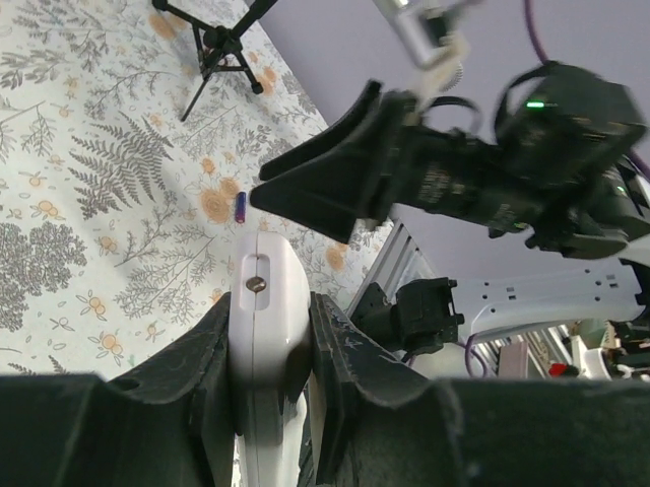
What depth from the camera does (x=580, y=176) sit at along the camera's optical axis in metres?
0.30

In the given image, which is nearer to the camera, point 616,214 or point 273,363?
point 273,363

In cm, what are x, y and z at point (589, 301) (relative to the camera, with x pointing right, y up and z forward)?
(28.7, -6.4, 49.9)

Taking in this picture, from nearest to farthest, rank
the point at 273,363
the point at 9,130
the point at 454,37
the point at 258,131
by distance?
the point at 273,363, the point at 454,37, the point at 9,130, the point at 258,131

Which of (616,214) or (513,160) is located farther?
(616,214)

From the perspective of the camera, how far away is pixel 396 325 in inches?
23.08

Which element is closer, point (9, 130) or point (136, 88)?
point (9, 130)

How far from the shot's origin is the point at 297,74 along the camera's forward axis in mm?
816

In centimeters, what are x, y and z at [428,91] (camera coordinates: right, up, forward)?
(6.6, 9.9, 29.1)

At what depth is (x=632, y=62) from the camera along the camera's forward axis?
25.39 inches

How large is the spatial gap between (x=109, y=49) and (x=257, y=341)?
514mm

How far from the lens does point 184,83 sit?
0.56 m

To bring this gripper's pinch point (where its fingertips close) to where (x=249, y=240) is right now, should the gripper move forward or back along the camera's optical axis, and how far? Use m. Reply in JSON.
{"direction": "back", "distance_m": 0.027}

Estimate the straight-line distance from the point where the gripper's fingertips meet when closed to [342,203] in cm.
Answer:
16.7

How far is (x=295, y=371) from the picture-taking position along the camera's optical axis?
0.351 feet

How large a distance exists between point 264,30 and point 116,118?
44.0 cm

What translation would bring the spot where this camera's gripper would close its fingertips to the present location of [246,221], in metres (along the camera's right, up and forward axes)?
(-0.086, 0.048, 0.404)

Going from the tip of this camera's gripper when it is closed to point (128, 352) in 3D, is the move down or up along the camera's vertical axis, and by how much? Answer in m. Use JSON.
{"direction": "down", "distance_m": 0.077}

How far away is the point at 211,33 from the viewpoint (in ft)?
1.78

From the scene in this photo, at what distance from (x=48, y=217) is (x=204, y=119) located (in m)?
0.26

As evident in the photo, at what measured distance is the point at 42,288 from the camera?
33.6cm

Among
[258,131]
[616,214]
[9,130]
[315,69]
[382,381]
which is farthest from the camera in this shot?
[315,69]

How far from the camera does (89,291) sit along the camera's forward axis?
0.36 metres

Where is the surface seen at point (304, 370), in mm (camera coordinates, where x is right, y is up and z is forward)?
(-6, -33, 112)

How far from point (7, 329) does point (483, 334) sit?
1.595ft

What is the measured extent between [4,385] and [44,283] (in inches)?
14.60

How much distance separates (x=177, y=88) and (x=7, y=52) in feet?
0.64
